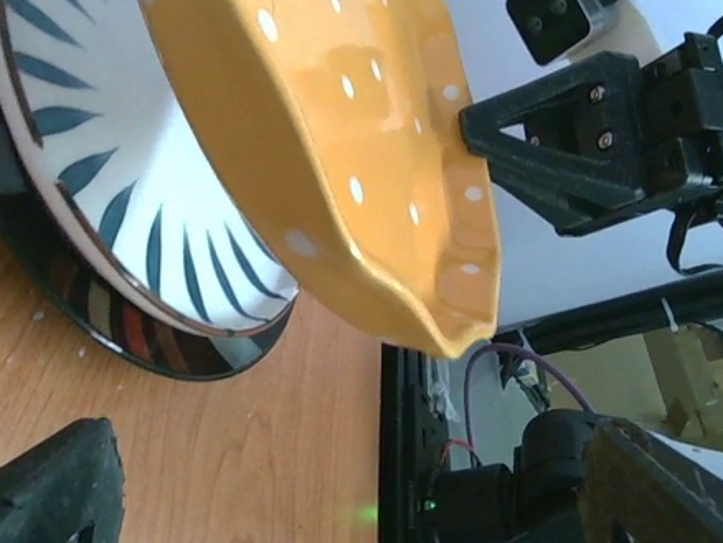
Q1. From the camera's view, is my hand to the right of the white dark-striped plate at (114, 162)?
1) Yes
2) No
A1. 1) Yes

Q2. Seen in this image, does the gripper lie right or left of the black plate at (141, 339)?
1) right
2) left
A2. 1) right

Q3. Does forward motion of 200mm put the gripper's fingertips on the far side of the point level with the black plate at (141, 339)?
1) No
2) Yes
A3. 2) Yes

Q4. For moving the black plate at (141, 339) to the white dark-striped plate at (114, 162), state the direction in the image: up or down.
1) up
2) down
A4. 1) up

